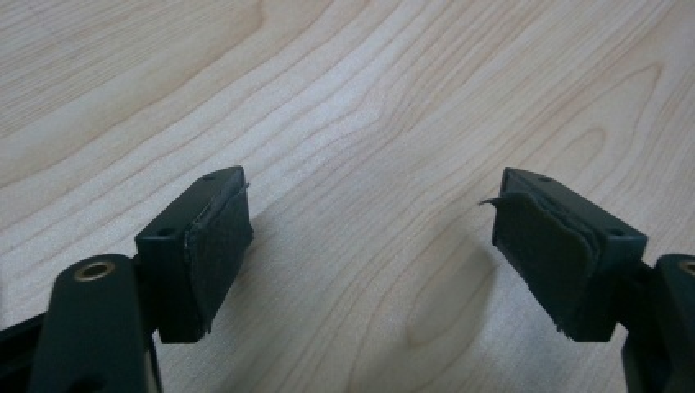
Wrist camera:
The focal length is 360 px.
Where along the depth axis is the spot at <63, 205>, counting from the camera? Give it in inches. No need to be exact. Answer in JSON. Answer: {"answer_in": 4}
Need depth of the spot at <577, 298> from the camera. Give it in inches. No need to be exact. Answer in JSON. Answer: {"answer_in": 3}
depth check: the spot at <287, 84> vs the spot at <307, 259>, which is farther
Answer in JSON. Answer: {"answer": "spot at <287, 84>"}
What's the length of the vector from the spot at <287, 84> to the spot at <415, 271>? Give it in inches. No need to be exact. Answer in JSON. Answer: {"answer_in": 3}
